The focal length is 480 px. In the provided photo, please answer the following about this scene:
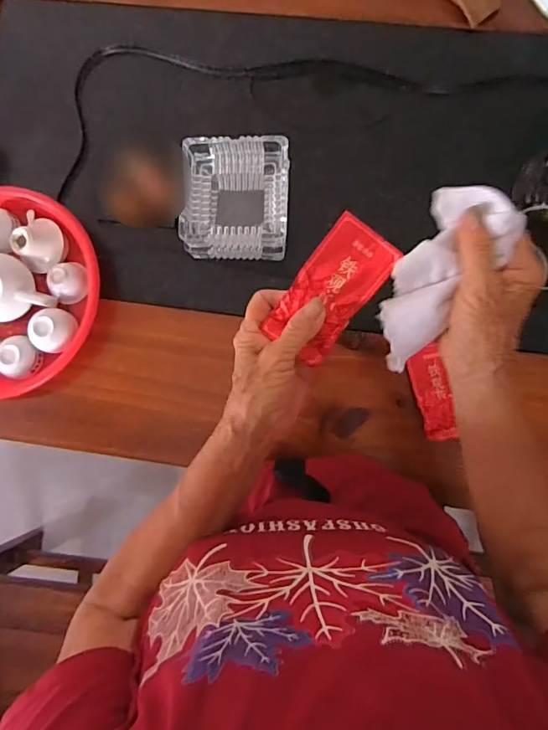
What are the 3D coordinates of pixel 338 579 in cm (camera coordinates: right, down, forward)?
(4.1, 13.8, 30.5)

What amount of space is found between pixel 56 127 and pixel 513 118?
58.5 centimetres

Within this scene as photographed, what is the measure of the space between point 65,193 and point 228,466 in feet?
1.52

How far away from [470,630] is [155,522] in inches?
8.99

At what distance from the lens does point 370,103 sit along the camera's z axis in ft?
1.98

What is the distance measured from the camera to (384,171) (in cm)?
59.6

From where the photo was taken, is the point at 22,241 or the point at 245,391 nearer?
the point at 245,391

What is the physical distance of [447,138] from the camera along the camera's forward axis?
1.970ft

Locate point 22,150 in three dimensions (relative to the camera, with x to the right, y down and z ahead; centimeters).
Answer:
(-33.4, -28.5, 63.3)

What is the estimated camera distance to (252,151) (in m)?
0.55

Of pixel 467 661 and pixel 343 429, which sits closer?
pixel 467 661

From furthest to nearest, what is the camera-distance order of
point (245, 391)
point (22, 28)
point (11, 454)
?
1. point (11, 454)
2. point (22, 28)
3. point (245, 391)

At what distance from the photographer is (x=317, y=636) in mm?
266

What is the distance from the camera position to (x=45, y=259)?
575 mm

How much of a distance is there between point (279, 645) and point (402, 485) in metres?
0.27

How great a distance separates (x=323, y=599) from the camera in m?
0.29

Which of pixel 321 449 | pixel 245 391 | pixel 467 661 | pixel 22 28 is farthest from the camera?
pixel 22 28

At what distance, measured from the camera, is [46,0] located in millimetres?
640

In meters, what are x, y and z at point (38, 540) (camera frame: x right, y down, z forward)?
(-0.627, 0.468, 1.273)

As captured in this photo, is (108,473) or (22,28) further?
(108,473)

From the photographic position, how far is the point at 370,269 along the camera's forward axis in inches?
14.48

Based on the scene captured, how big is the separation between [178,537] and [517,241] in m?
0.32

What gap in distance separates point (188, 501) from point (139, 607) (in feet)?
0.27
